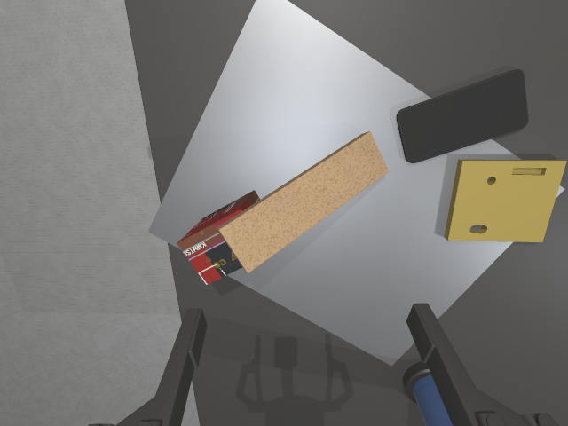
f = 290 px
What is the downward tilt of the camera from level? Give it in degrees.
71
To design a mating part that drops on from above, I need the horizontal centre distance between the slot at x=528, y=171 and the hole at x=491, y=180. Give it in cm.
4.7
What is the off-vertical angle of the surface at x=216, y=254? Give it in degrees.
90
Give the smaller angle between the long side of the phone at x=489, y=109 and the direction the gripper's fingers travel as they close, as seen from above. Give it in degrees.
19
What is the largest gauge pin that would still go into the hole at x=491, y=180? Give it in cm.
1.2
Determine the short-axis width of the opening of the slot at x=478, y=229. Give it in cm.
1.3
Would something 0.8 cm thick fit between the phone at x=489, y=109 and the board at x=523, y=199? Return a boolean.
true
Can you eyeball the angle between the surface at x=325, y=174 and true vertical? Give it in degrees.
61
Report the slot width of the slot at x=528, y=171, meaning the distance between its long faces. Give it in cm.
1.0
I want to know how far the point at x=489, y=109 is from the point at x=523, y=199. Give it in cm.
13.6
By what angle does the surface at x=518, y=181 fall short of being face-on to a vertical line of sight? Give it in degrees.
0
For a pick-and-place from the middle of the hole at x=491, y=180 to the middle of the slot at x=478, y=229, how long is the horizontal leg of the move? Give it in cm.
7.2
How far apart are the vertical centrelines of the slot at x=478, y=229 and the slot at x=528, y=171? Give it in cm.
9.8
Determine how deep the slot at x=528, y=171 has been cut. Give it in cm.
0.6
